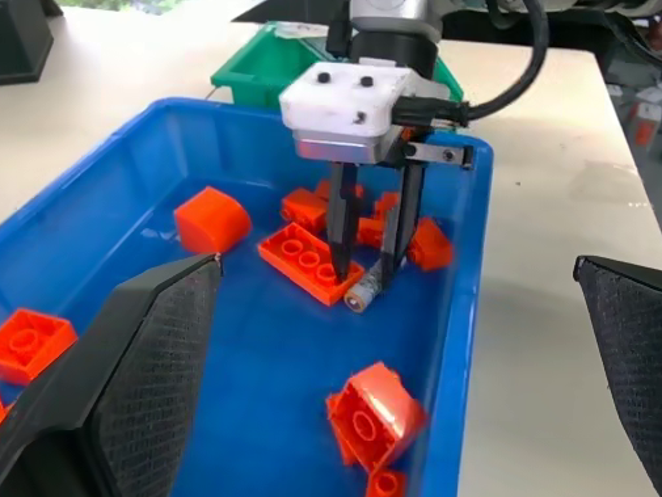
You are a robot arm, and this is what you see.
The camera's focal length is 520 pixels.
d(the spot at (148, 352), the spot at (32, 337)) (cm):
21.1
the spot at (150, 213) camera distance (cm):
34.2
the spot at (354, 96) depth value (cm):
20.4
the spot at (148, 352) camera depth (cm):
7.1
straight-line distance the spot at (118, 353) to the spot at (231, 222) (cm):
23.9
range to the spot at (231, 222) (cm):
30.1
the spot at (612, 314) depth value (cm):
8.5
